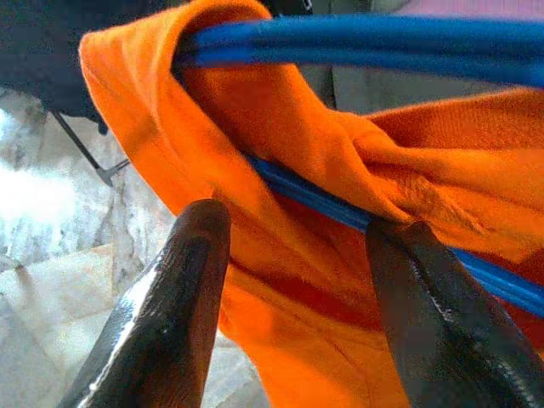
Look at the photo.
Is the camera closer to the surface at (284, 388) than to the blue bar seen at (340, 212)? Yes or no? No.
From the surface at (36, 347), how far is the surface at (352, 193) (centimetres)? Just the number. 101
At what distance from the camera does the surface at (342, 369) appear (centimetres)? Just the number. 14
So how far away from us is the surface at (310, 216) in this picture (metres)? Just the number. 0.10
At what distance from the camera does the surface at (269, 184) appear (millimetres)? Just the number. 95
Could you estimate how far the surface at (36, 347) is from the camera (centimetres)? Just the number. 82
